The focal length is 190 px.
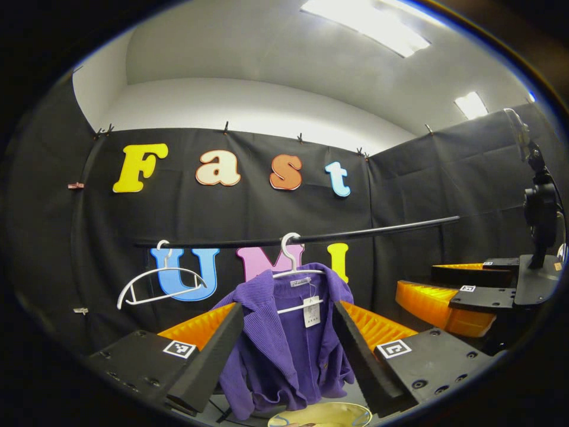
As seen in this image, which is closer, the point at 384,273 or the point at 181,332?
the point at 181,332

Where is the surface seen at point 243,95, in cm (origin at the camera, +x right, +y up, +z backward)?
(-38.5, 125.1, -142.7)

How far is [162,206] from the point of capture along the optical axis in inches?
30.23

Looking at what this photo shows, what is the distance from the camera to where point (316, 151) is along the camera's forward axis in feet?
3.833

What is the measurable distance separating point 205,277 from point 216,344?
0.804 metres

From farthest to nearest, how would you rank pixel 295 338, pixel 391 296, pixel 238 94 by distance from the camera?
1. pixel 238 94
2. pixel 391 296
3. pixel 295 338

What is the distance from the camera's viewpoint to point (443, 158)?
780 millimetres

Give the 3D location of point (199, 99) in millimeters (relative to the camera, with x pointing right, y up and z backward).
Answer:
(-740, 1118, -1243)

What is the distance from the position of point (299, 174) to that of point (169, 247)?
826mm

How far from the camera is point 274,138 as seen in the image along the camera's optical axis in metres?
1.103

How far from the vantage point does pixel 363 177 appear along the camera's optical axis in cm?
122.6

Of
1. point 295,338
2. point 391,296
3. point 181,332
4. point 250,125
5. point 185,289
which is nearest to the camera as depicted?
point 181,332

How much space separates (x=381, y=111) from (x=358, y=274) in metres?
2.235

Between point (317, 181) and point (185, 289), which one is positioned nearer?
point (185, 289)

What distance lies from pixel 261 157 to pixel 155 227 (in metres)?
0.702

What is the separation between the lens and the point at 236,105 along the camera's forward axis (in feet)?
4.462

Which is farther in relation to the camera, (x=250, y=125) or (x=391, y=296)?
(x=250, y=125)

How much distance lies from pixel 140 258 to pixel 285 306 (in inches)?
29.18

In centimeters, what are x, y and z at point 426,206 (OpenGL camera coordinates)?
(71.9, 4.6, -76.6)

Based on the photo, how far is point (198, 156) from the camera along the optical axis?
89.3cm

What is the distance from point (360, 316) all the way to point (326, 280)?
1.052ft

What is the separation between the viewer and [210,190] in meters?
0.875

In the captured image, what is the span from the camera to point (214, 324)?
108 millimetres
